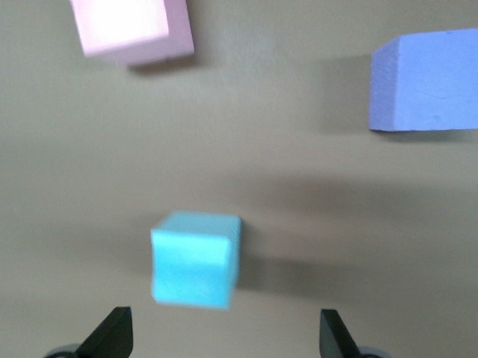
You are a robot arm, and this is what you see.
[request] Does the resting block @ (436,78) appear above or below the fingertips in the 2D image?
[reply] above
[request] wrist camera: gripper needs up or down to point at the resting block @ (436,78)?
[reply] up
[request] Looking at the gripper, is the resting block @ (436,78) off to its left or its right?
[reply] right
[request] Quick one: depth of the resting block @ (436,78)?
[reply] 0.203 metres
